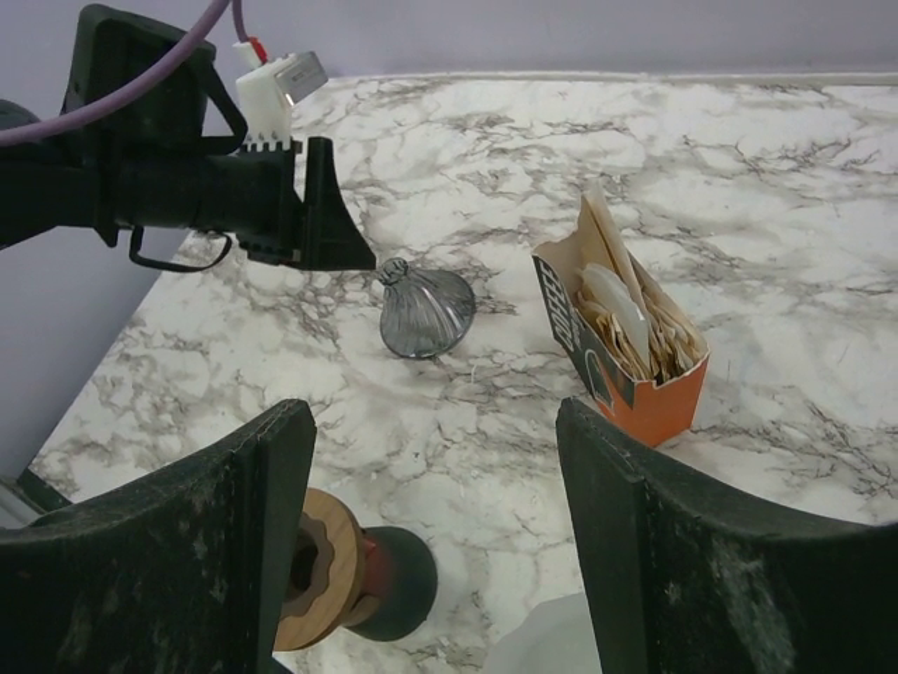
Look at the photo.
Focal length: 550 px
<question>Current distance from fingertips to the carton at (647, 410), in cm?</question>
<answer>Looks like 26.9 centimetres.</answer>
